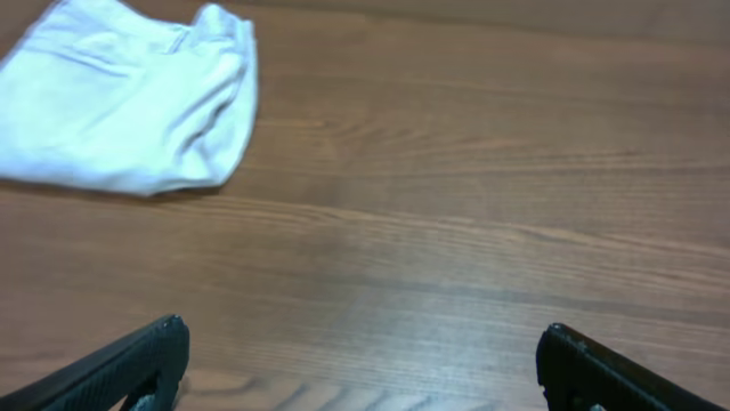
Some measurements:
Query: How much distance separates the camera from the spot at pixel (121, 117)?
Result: approximately 36.0 centimeters
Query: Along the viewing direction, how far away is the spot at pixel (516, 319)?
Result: approximately 31.1 centimeters
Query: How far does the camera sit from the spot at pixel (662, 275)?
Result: approximately 33.9 centimeters
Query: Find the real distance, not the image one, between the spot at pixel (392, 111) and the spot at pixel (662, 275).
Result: approximately 32.3 centimeters
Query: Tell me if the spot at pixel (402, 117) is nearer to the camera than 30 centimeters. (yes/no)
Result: no
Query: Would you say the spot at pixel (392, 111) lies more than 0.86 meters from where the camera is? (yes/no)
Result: no
